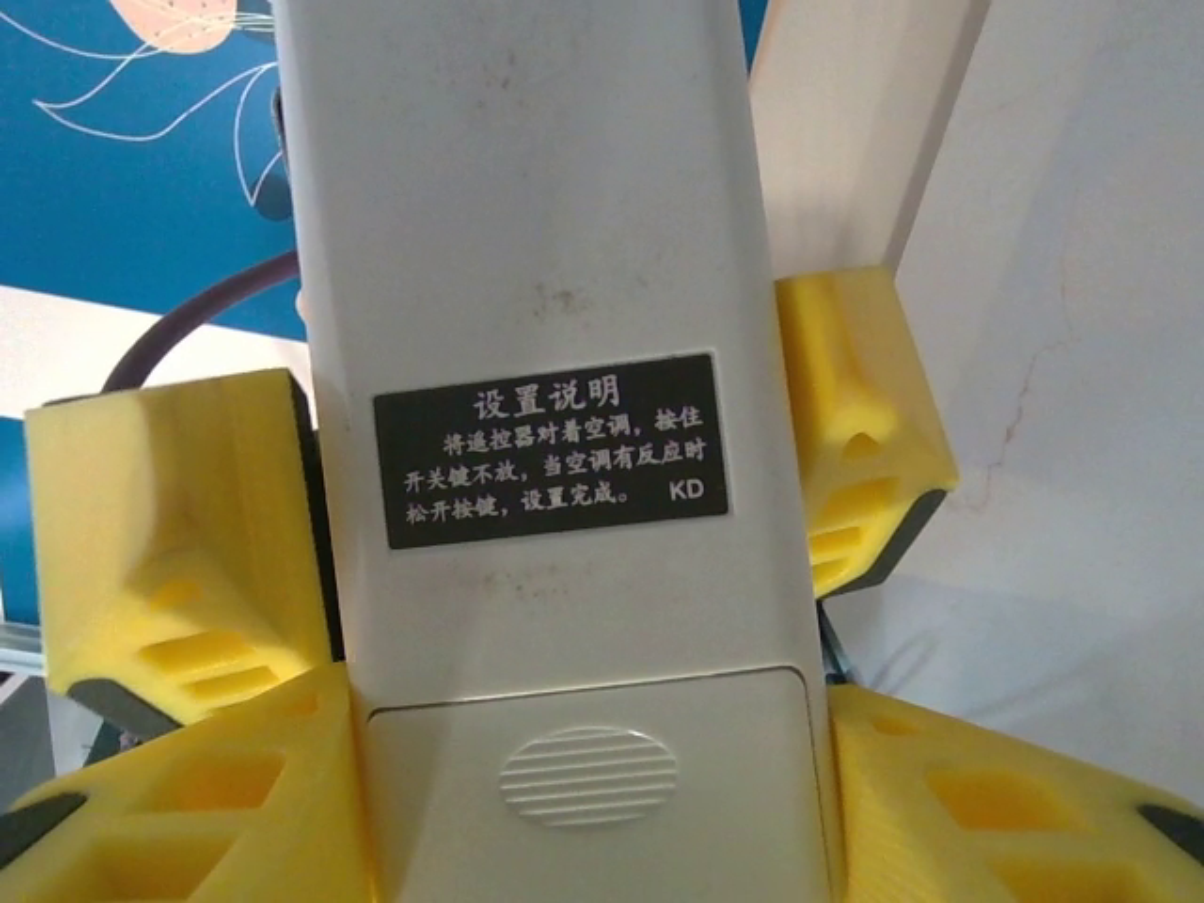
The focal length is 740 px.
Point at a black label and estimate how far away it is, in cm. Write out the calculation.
Pixel: (599, 446)
Edge pixels: (382, 470), (719, 433)
Apparent size = √((719 - 382)² + (470 - 433)²) = 339 px
Actual size ≈ 3.6 cm
Depth = focal length · actual size / apparent size = 740 · 3.6 / 339 = 7.9 cm
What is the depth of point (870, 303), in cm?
8.5
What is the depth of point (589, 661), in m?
0.077
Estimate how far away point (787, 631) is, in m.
0.074
